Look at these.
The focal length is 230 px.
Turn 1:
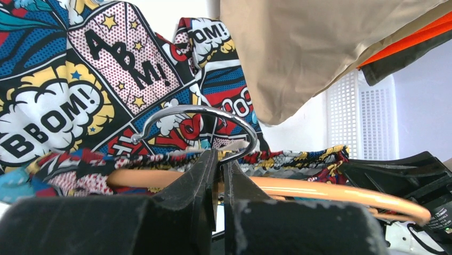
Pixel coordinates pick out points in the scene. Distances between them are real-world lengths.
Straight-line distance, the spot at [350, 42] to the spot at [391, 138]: 0.56 m.
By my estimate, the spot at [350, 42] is 0.32 m from the camera.
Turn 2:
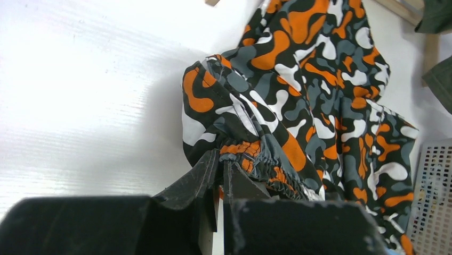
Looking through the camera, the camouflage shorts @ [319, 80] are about 0.37 m away.
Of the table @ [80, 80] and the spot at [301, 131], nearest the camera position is the table @ [80, 80].
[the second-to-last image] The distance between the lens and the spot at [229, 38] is 0.41 m.
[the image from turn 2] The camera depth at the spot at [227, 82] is 0.17 m.
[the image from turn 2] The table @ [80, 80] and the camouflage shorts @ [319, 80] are 0.33 m apart.
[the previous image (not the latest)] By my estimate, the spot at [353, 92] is 0.59 m from the camera.
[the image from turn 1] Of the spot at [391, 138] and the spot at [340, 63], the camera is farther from the spot at [391, 138].
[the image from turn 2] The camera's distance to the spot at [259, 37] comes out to 0.29 m.
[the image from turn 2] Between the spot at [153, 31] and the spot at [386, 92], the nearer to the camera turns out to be the spot at [153, 31].
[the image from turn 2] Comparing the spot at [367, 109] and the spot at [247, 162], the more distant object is the spot at [367, 109].
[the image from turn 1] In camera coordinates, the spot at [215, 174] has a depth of 0.10 m.
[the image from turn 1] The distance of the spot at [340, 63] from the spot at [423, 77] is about 0.54 m.
